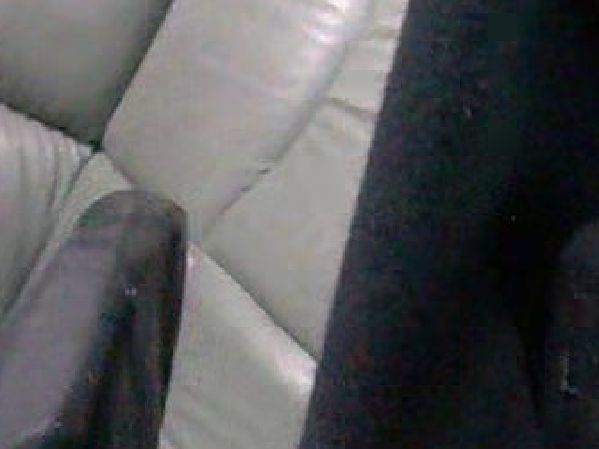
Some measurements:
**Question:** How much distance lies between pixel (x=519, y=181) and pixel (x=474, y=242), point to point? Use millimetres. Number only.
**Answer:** 11

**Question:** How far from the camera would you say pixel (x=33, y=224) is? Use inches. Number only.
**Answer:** 33.2

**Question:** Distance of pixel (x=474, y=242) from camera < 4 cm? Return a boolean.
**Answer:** false

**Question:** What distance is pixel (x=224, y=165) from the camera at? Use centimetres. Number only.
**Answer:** 66.2

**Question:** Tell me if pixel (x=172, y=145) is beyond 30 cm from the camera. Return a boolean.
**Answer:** true

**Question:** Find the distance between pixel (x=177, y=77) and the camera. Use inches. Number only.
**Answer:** 29.8

